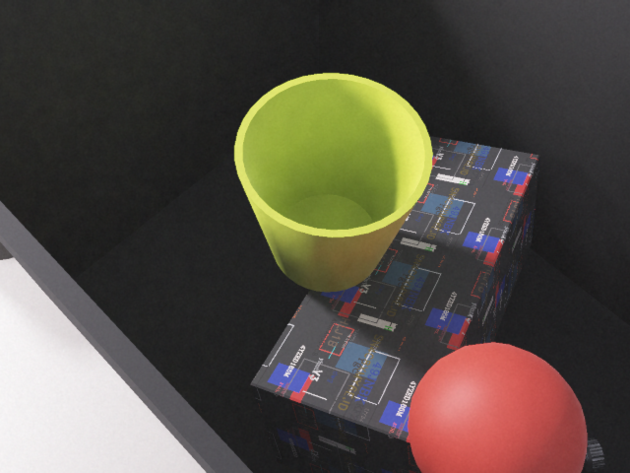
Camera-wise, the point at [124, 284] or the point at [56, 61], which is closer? The point at [56, 61]
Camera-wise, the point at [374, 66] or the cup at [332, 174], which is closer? The cup at [332, 174]
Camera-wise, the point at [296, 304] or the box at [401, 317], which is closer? The box at [401, 317]
